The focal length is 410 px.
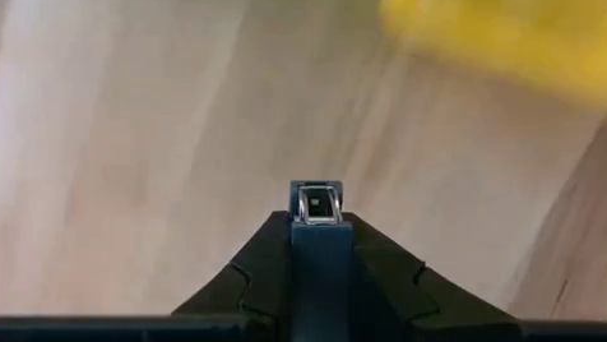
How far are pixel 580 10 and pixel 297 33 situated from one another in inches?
3.95

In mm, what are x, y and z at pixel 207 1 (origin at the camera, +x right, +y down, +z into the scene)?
(-36, -63, 152)

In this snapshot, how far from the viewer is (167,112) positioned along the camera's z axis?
16.1 centimetres

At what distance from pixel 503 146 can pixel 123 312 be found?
17.5cm

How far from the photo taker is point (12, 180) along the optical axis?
6.69 inches

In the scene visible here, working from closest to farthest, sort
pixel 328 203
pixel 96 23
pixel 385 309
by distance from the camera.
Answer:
pixel 385 309, pixel 328 203, pixel 96 23

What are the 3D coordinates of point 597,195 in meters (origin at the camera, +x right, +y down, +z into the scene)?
(0.113, 0.010, 0.166)

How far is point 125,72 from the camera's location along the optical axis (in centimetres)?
15.8

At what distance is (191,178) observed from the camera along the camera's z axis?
16.6cm

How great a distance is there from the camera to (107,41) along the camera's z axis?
15.5cm

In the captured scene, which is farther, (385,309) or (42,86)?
(42,86)

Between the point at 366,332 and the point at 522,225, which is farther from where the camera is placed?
the point at 522,225

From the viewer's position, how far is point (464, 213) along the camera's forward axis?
168mm

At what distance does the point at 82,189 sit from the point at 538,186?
18.5 cm

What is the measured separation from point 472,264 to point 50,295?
18.6cm

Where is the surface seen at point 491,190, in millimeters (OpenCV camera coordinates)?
(73, 8, 166)

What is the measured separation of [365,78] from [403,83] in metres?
0.014

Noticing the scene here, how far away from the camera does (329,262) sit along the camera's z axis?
85mm

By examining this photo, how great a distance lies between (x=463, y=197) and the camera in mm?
167

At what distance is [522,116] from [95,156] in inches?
6.66

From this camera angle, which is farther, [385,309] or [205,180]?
[205,180]

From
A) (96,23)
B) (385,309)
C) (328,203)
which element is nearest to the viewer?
(385,309)

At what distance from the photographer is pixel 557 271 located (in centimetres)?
17.2
